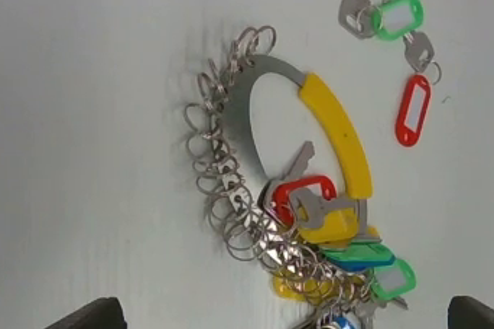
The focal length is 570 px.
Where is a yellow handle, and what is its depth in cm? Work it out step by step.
Location: (318, 98)
Endpoints: (307, 74), (368, 197)
Apparent size = sqrt((368 - 307)**2 + (197 - 74)**2) = 137 px
True size ~ 8.1 cm
Depth = focal length * true size / apparent size = 570 * 8.1 / 137 = 33.7 cm
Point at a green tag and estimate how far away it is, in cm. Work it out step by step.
Location: (399, 16)
Endpoints: (391, 0), (403, 34)
Apparent size = sqrt((403 - 391)**2 + (34 - 0)**2) = 36 px
True size ~ 2.2 cm
Depth = focal length * true size / apparent size = 570 * 2.2 / 36 = 34.8 cm
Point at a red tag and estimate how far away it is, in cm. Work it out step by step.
Location: (418, 91)
Endpoints: (404, 144), (422, 75)
Apparent size = sqrt((422 - 404)**2 + (144 - 75)**2) = 71 px
True size ~ 4.7 cm
Depth = focal length * true size / apparent size = 570 * 4.7 / 71 = 37.7 cm
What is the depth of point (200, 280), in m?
0.287
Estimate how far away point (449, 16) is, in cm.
38.6
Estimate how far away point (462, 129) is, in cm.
40.1
